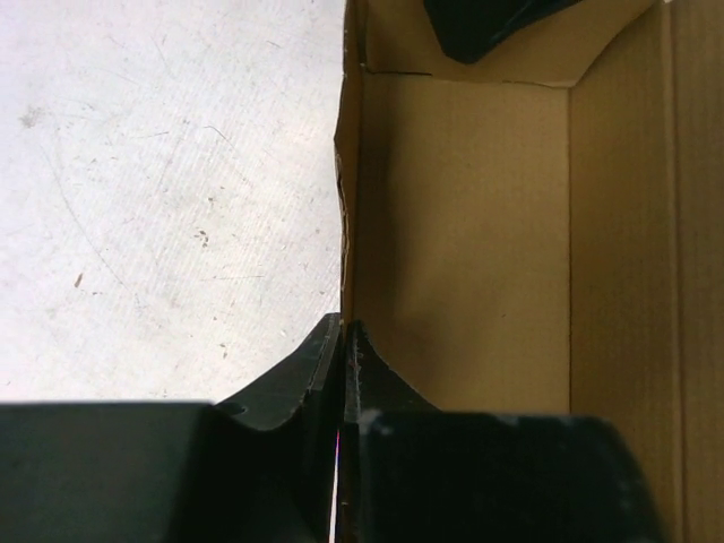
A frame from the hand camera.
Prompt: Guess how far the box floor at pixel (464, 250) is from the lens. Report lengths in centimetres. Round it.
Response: 21 centimeters.

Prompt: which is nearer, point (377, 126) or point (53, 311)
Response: Point (377, 126).

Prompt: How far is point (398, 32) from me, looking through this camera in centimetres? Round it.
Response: 19 centimeters.

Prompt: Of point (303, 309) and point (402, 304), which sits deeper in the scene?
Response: Point (303, 309).

